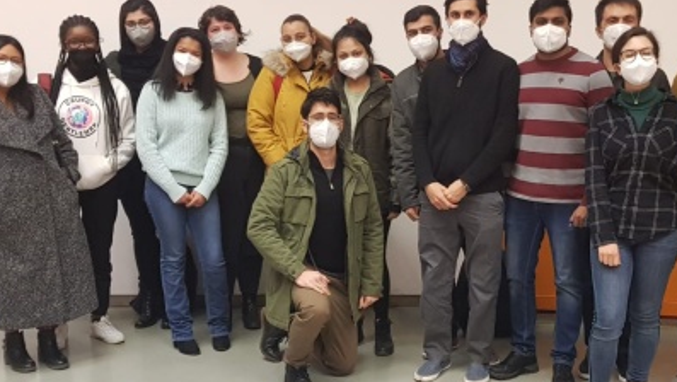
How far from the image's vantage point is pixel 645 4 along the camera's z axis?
4138 millimetres

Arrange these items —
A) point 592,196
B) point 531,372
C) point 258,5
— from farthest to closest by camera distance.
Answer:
1. point 258,5
2. point 531,372
3. point 592,196

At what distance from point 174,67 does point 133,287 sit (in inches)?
59.8

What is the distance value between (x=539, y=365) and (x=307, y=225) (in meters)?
1.24

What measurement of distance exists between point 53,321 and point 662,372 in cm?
268

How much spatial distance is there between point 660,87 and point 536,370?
135cm

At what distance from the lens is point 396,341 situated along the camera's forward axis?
3908mm

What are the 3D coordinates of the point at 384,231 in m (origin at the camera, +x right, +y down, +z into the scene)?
(0.21, 0.18, 3.61)

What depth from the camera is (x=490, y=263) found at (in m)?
3.24

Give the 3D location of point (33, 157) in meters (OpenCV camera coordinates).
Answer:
(-1.29, -0.14, 3.49)

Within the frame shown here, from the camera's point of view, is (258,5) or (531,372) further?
(258,5)

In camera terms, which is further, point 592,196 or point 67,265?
point 67,265

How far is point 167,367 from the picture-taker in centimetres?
361

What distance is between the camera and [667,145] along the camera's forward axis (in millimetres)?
2690

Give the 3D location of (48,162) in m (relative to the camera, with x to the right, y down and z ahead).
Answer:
(-1.24, -0.12, 3.52)

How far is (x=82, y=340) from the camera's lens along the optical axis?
401 centimetres

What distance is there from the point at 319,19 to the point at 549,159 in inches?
71.2

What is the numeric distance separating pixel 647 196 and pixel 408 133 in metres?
1.08

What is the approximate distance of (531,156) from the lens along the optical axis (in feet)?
10.3

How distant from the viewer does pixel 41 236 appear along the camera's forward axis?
3501 mm

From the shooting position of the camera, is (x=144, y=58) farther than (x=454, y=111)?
Yes

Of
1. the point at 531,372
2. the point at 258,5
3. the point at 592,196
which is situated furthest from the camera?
the point at 258,5

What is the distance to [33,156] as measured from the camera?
11.4 ft
